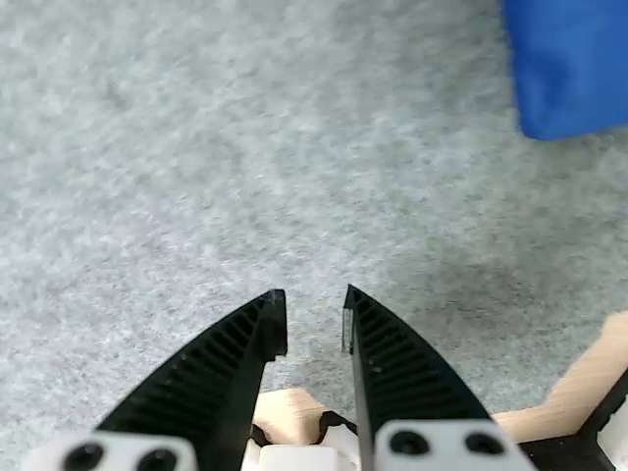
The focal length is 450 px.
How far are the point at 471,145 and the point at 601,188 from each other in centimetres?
6.3

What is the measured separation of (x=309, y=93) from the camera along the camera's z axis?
18.3 cm

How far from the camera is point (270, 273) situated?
21.6cm

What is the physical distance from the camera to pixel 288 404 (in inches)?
9.96

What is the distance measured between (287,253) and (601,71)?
0.456 feet

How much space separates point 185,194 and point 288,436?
15.8 cm

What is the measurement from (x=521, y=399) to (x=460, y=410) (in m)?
0.196

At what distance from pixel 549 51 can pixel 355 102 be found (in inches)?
2.76

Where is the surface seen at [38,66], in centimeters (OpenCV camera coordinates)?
(-10.6, -6.6, 18.0)

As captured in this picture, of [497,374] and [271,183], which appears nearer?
[271,183]

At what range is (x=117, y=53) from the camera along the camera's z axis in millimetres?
177

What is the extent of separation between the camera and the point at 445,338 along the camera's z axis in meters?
0.230

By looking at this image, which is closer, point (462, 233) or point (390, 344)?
point (390, 344)

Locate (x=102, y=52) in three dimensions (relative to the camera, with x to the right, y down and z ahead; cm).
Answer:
(-7.9, -7.1, 17.7)

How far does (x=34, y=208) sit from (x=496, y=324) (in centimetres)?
22.8

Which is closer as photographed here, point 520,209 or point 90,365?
point 520,209

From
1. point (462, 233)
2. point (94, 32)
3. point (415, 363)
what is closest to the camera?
point (415, 363)

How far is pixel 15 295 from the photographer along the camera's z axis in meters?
0.224

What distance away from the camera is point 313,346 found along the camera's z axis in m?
0.234

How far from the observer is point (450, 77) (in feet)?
0.589

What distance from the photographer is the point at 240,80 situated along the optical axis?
18.1 cm

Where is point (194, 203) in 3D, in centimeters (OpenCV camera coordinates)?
(-4.9, -1.3, 20.3)

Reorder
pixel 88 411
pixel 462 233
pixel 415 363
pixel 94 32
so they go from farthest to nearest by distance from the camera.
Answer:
pixel 88 411
pixel 462 233
pixel 94 32
pixel 415 363
